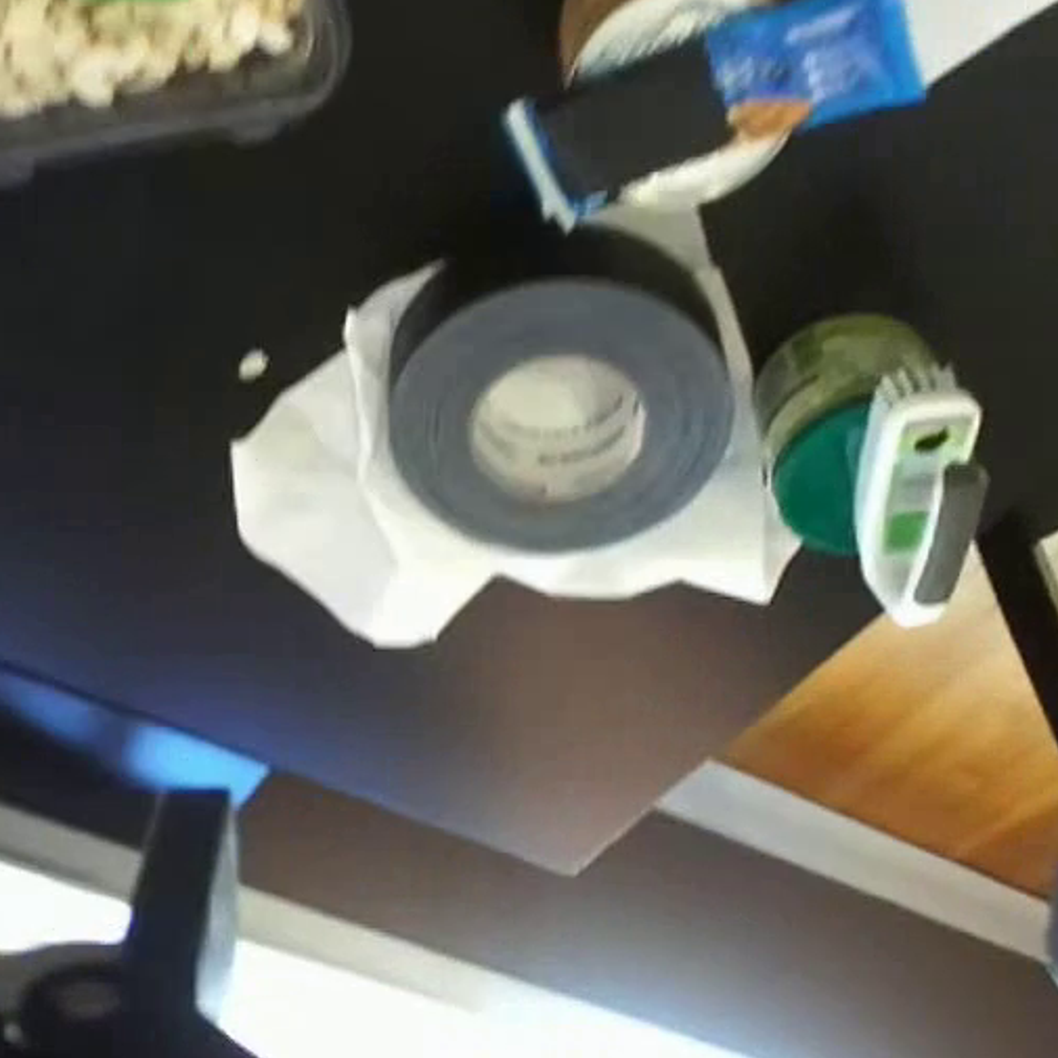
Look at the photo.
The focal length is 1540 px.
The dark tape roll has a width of 149mm.
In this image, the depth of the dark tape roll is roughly 638mm.
